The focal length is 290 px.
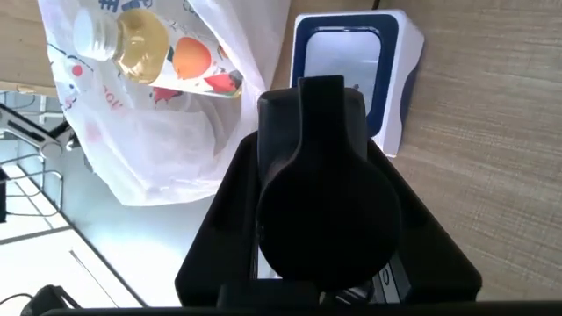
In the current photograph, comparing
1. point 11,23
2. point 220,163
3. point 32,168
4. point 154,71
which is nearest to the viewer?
point 154,71

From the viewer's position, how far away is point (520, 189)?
8.15 inches

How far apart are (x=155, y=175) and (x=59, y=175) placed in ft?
9.812

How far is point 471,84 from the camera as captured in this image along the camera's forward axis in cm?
22.4

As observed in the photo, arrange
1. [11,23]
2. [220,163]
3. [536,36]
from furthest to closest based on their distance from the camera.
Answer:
[11,23]
[220,163]
[536,36]

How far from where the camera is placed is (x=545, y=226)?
199 mm

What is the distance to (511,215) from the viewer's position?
0.210m

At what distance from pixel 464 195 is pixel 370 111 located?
4.11 inches

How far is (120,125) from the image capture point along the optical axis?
35.4cm

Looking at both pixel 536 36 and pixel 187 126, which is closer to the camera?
pixel 536 36

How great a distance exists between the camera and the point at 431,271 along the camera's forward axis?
0.228 ft

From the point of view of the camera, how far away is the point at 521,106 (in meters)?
0.207

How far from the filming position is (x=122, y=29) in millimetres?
238

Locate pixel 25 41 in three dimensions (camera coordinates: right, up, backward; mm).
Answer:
(-488, 218, -540)

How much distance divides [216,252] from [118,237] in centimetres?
238.3

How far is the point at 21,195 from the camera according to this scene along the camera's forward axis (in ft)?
8.867

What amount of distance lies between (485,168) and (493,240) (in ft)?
0.181

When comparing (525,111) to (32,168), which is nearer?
(525,111)

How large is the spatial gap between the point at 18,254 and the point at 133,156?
107.30 inches

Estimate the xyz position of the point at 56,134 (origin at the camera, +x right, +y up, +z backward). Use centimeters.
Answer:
(-131.6, 12.6, -165.7)

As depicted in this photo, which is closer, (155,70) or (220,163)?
(155,70)

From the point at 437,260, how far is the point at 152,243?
2.034 metres

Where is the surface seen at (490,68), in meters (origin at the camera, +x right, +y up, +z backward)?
(0.160, 0.067, -0.217)
